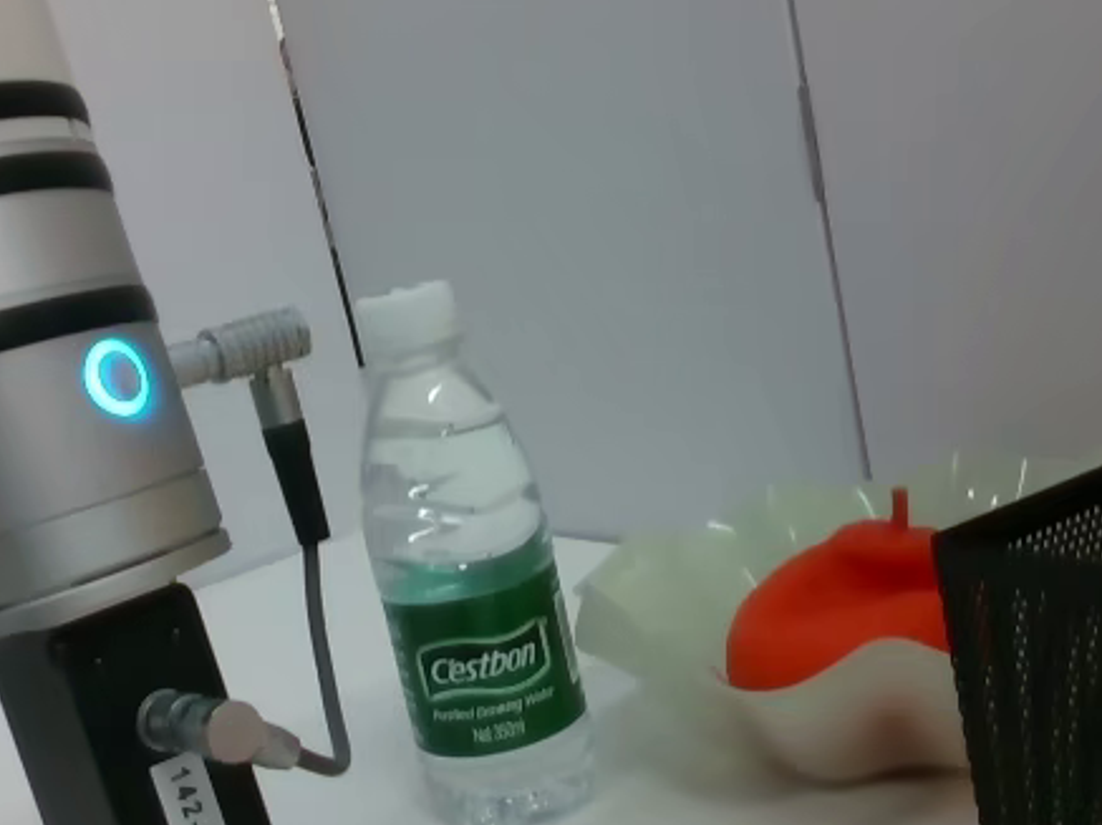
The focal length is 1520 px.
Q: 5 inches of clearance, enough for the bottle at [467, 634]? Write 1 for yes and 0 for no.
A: 1
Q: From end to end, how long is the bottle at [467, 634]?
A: About 7.0 inches.
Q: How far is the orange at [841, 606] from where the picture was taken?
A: About 18.9 inches.
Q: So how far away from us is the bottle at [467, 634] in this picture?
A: About 19.0 inches.
